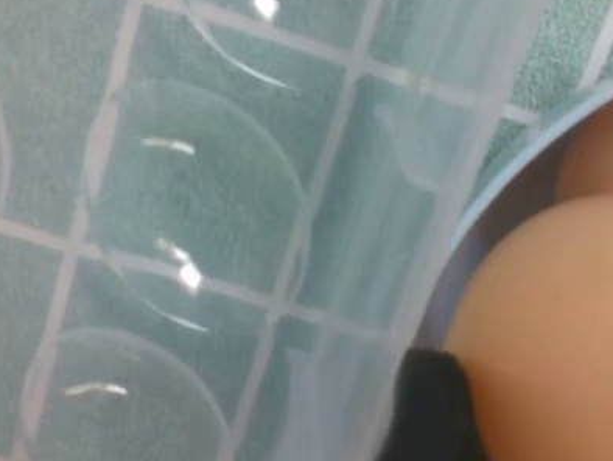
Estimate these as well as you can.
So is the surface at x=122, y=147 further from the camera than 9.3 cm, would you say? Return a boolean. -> True
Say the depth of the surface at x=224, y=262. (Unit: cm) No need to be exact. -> 19
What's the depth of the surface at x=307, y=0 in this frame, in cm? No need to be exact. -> 17
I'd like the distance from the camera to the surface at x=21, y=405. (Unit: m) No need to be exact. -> 0.20
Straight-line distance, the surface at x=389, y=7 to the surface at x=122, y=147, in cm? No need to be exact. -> 6
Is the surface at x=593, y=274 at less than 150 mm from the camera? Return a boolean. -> True
